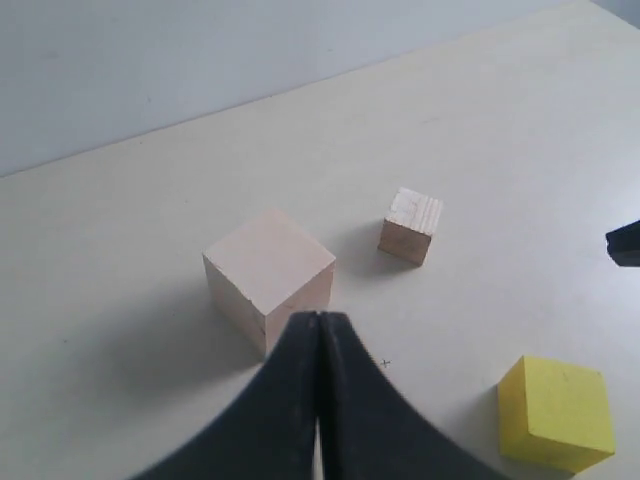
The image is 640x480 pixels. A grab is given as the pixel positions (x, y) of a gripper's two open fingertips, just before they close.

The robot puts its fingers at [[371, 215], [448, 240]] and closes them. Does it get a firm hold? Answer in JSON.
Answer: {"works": true}

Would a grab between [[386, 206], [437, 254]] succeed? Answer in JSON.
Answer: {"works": true}

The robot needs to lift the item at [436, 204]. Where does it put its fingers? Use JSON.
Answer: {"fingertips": [[377, 217], [441, 241]]}

